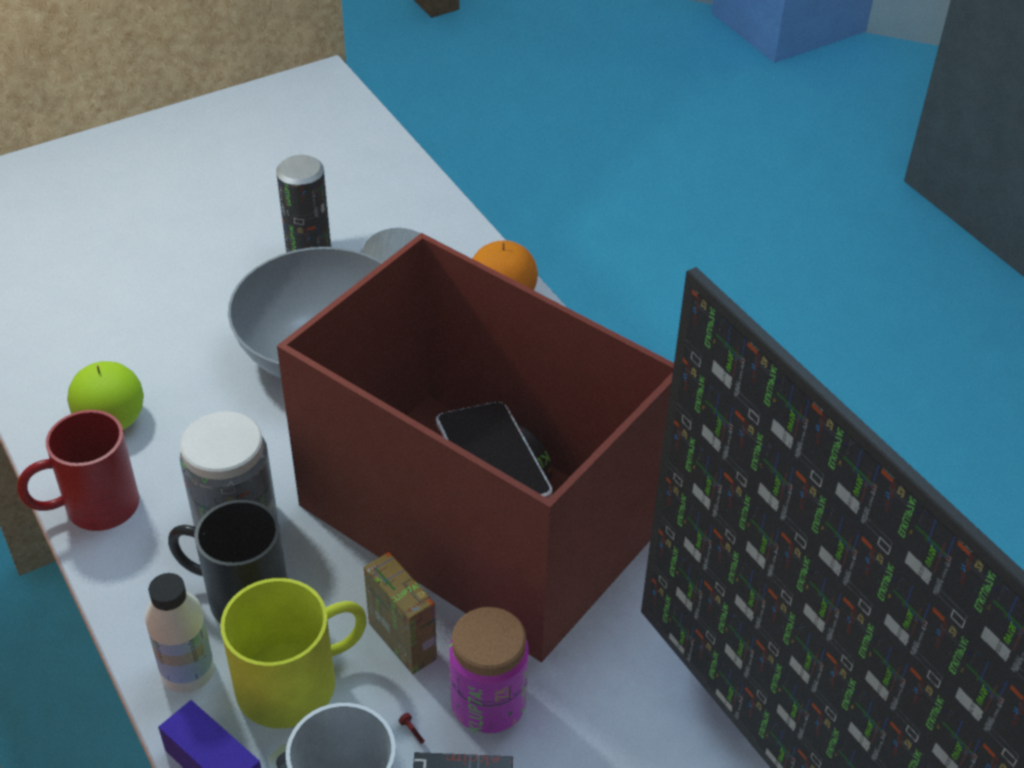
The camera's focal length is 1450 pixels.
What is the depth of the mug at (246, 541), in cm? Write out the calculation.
Actual size ≈ 8.5 cm
Edge pixels: (197, 574), (277, 521)
Apparent size = √((277 − 197)² + (574 − 521)²) = 96 px
Distance from the camera = focal length × actual size ÷ apparent size = 1450 × 8.5 ÷ 96 = 128.4 cm
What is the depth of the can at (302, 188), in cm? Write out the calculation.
Actual size ≈ 10.5 cm
Edge pixels: (298, 155), (309, 247)
Apparent size = √((309 − 298)² + (247 − 155)²) = 93 px
Distance from the camera = focal length × actual size ÷ apparent size = 1450 × 10.5 ÷ 93 = 163.7 cm
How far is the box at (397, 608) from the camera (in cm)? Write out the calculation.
Actual size ≈ 10.5 cm
Edge pixels: (363, 567), (436, 654)
Apparent size = √((436 − 363)² + (654 − 567)²) = 114 px
Distance from the camera = focal length × actual size ÷ apparent size = 1450 × 10.5 ÷ 114 = 133.6 cm
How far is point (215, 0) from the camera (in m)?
1.854
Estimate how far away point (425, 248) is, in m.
1.399
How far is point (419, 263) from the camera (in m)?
1.409
